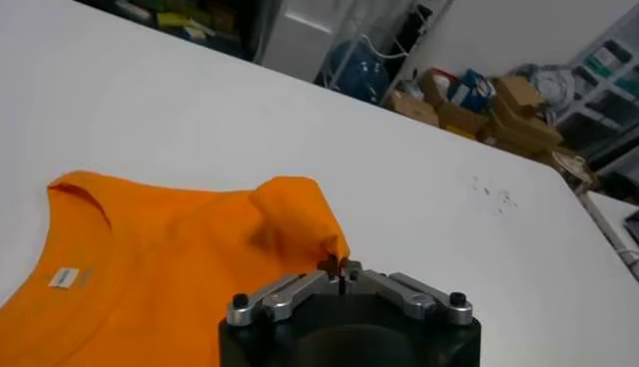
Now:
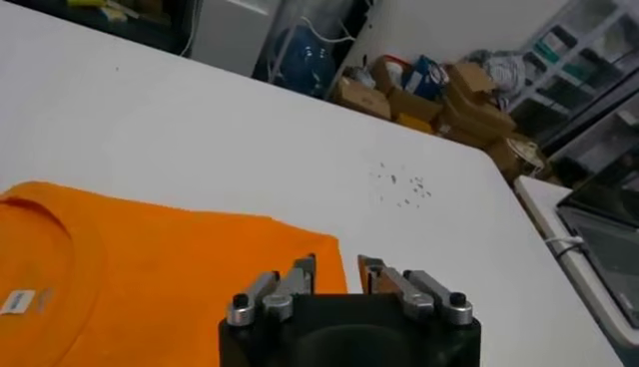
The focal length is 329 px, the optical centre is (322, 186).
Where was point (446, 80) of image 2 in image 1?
[493, 93]
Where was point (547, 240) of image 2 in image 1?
[618, 251]
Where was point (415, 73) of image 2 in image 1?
[462, 86]
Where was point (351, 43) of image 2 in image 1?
[404, 58]
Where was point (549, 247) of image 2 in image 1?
[621, 258]
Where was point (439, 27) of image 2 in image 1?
[488, 42]
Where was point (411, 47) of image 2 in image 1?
[460, 61]
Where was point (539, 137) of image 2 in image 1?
[586, 151]
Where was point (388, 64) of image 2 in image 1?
[436, 77]
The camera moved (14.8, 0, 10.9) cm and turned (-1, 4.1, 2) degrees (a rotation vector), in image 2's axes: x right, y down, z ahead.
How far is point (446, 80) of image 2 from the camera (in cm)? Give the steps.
In image 1: (493, 93)
Lens distortion: small
Corrected for the turn = (493, 93) rotated by (1, -4.1, -2) degrees = (462, 85)
Parallax in x = 462 - 446 = 16 px
Pixels from centre = 462 - 322 = 140 px
Depth = (focal length * move right - pixels from centre * move ahead) / parallax = (329 * 14.8 - 140 * 10.9) / 16 = (4869.2 - 1526) / 16 = 3343.2 / 16 = 208.9 cm
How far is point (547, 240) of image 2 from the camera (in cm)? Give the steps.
In image 1: (618, 251)
Lens distortion: small
Corrected for the turn = (618, 251) rotated by (1, -4.1, -2) degrees = (579, 232)
Parallax in x = 579 - 547 = 32 px
Pixels from centre = 579 - 322 = 257 px
Depth = (focal length * move right - pixels from centre * move ahead) / parallax = (329 * 14.8 - 257 * 10.9) / 32 = (4869.2 - 2801.3) / 32 = 2067.9 / 32 = 64.6 cm
